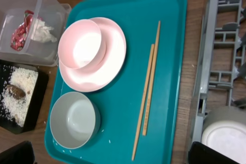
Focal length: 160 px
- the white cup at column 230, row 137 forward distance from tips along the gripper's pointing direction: 7 cm
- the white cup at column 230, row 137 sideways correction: Right by 13 cm
